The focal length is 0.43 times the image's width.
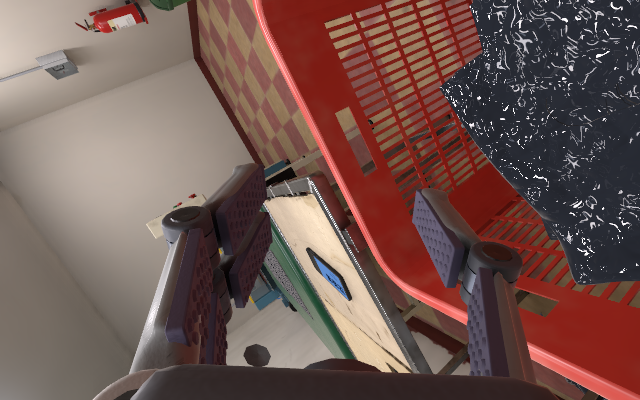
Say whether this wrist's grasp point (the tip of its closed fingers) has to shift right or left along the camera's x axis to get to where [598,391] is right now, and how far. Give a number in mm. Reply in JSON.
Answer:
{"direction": "right", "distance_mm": 186}

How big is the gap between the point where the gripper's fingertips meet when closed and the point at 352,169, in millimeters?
259

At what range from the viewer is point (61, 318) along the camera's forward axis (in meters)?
2.891

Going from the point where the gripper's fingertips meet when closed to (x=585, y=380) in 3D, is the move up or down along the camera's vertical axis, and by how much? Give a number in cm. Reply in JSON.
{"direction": "down", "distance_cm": 12.0}

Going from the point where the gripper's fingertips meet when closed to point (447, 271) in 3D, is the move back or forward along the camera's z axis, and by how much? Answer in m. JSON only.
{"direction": "back", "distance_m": 0.030}

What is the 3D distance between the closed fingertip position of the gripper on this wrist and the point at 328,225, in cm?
36.3

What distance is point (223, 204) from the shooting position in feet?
0.331

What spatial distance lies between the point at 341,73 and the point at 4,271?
3.671 m

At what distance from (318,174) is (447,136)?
3.078ft

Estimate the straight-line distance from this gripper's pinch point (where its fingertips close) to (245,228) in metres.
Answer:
0.042

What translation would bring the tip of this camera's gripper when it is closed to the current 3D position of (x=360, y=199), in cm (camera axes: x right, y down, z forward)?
(4.6, -1.0, 26.0)

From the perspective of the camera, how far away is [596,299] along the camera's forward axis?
0.799 ft

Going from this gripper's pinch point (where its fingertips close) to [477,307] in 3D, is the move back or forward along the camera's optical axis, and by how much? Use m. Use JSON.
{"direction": "back", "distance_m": 0.054}

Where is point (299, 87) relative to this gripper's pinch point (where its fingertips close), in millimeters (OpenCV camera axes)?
(-34, -146, 220)

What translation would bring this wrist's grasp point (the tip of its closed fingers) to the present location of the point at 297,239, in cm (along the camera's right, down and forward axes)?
(-7.1, 10.0, 66.9)

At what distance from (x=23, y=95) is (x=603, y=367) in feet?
14.254

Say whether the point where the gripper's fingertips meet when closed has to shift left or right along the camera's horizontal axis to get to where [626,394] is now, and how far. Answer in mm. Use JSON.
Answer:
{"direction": "right", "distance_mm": 189}

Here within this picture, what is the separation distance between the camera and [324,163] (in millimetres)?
2387

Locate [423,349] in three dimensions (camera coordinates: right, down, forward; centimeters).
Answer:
(76.7, 110.8, 215.0)

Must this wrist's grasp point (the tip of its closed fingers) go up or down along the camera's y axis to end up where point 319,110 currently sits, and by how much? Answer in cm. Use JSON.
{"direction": "up", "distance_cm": 12.1}
